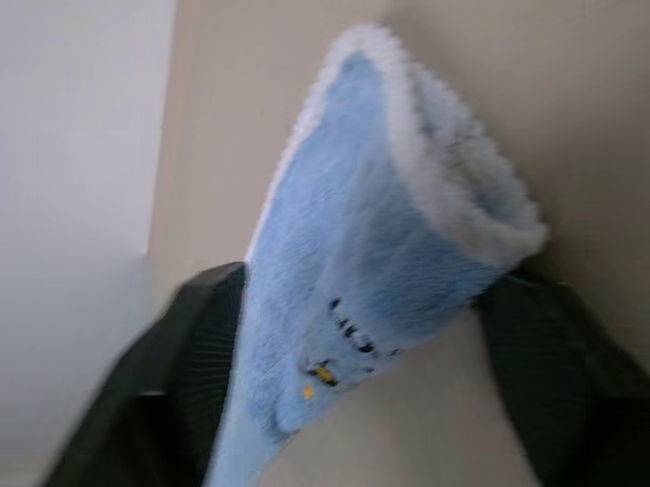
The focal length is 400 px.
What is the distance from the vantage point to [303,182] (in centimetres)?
13.5

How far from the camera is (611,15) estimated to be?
0.07 meters

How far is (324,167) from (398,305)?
5.5 cm

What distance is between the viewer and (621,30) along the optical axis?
0.07 meters

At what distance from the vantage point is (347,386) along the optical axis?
11.8 cm

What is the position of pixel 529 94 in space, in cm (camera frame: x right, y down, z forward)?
(4.3, -3.1, 8.2)

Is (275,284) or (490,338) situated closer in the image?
(490,338)

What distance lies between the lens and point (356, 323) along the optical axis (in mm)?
97

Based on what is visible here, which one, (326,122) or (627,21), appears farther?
(326,122)

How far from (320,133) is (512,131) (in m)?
0.06

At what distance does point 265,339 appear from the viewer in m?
0.15

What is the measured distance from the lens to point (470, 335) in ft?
0.28

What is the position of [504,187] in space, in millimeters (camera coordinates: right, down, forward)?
(36, -11, 78)

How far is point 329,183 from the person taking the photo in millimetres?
120

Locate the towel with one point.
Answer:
[396,233]
